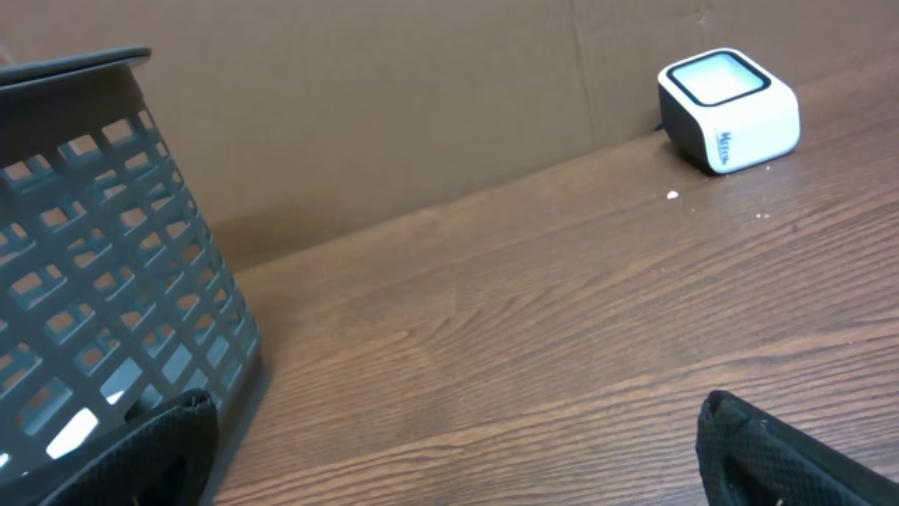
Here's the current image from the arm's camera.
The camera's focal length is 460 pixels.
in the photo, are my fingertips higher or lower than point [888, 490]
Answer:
higher
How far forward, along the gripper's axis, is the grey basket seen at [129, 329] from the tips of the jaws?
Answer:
14.5 cm
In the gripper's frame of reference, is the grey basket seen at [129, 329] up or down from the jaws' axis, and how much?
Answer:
down by 8.3 cm
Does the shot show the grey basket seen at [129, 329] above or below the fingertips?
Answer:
above
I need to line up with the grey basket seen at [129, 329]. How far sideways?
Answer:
left by 18.6 cm
